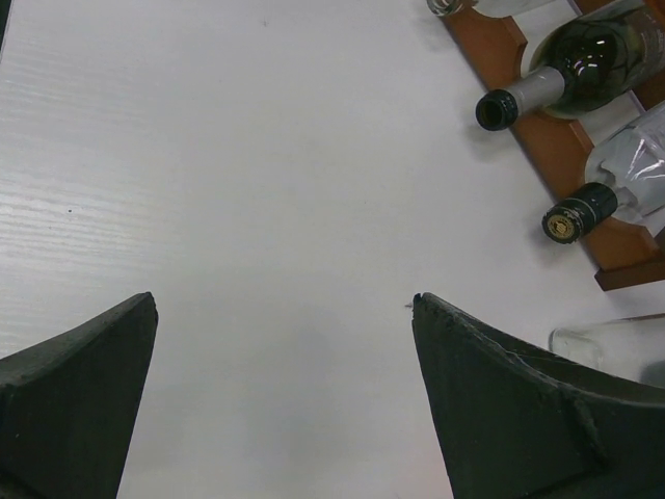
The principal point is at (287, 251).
**Using a camera-centered coordinate system with x right, y down, z forward, where is the bottle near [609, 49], in centimetres?**
[24.2, -15.2, 33.4]

